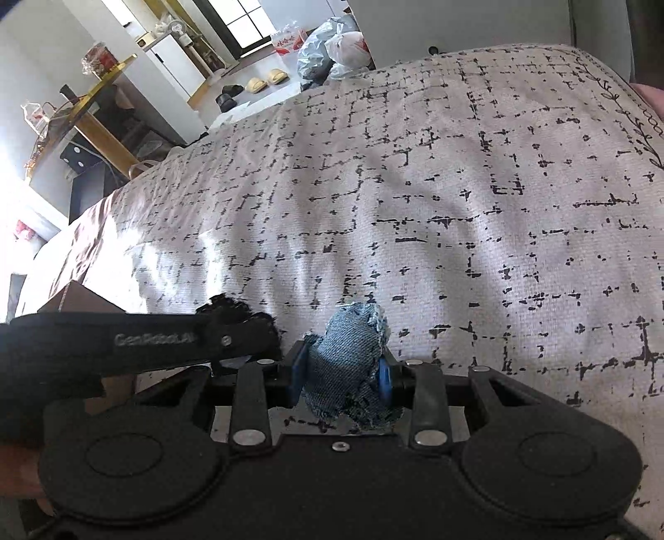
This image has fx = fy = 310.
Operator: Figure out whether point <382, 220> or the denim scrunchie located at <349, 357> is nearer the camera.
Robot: The denim scrunchie located at <349, 357>.
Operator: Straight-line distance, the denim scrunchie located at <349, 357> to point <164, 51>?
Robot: ~297.7cm.
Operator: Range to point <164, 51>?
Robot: ~180.1cm.
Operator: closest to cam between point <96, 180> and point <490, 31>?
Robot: Point <490, 31>.
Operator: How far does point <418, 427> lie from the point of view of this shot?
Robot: ~6.1cm.
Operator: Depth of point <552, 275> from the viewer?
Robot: ~14.4cm.
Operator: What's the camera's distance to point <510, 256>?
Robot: ~16.2cm.
